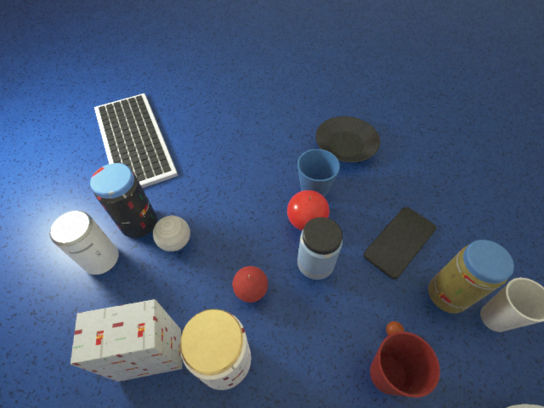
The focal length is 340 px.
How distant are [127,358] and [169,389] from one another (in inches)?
5.24

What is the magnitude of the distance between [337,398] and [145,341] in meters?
0.30

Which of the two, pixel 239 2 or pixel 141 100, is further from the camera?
pixel 239 2

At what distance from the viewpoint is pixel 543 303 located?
513mm

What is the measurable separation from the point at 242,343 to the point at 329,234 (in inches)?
8.41

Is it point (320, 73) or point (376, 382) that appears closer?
point (376, 382)

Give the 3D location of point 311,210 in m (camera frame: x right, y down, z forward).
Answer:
(0.072, 0.012, 0.624)

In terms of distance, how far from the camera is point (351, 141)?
2.671 feet

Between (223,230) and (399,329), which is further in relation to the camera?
(223,230)

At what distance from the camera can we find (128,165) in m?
0.76

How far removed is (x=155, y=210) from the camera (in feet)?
2.33

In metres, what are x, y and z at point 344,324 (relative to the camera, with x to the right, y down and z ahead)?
(0.123, 0.204, 0.578)

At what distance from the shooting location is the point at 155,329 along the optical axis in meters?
0.43

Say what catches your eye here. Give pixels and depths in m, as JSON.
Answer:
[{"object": "ball", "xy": [171, 233], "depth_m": 0.608}, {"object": "plate", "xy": [348, 138], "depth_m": 0.819}, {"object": "cup", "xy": [524, 301], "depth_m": 0.546}, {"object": "jar", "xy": [319, 247], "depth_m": 0.532}]

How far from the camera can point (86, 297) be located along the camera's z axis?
607 mm

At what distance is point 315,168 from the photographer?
28.72 inches

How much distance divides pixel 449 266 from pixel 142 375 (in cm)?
50.5

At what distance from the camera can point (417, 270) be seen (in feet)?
2.08
